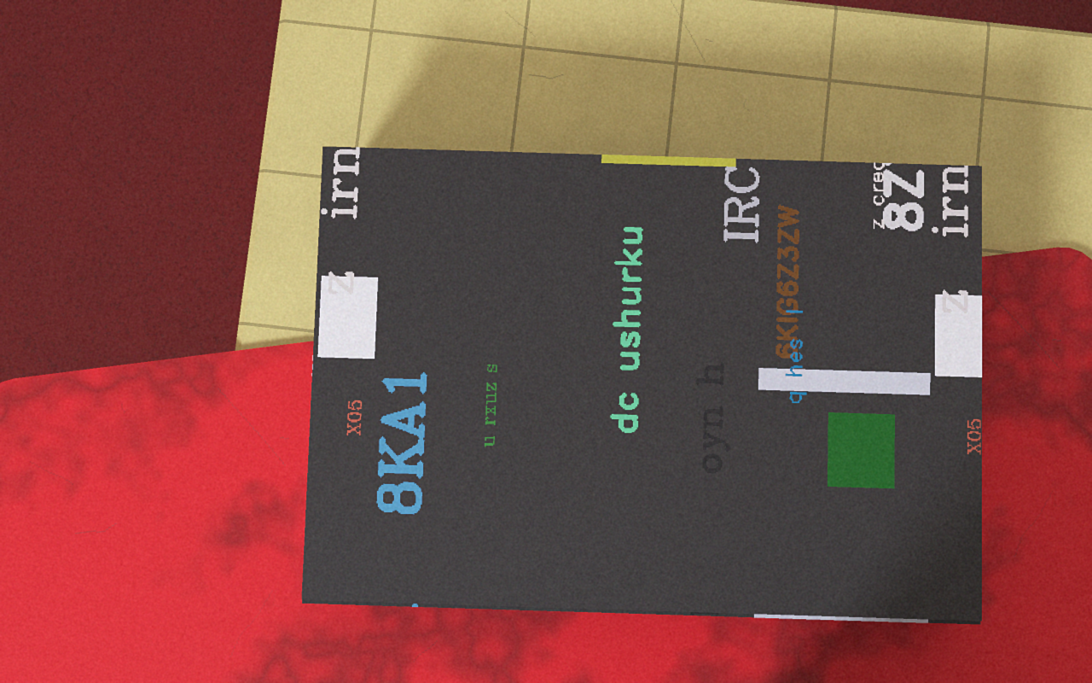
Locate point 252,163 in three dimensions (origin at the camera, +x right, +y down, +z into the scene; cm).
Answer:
(-23.0, -13.9, 115.9)

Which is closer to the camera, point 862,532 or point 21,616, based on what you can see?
point 862,532

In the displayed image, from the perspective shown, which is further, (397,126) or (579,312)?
(397,126)

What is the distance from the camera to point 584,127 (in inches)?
17.69

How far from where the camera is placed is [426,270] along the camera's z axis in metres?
0.410

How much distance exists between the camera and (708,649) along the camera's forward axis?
0.431 m

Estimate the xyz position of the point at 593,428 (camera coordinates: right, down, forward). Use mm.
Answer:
(13, 24, 405)

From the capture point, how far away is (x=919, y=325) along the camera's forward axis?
16.07 inches

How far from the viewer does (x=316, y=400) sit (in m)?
0.406

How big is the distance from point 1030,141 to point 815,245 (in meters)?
0.088

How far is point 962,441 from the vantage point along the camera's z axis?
1.328 feet

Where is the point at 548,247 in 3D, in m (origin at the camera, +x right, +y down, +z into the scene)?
(0.001, -0.026, 0.410)

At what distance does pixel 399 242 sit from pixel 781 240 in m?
0.106

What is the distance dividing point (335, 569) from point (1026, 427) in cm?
20.5

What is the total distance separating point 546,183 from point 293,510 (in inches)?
4.79

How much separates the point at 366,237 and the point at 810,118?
0.462 ft

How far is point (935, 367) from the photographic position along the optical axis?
1.335ft

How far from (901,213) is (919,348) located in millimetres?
38

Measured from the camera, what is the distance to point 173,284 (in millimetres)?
1149

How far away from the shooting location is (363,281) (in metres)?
0.410

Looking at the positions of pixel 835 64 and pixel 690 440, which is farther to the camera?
pixel 835 64
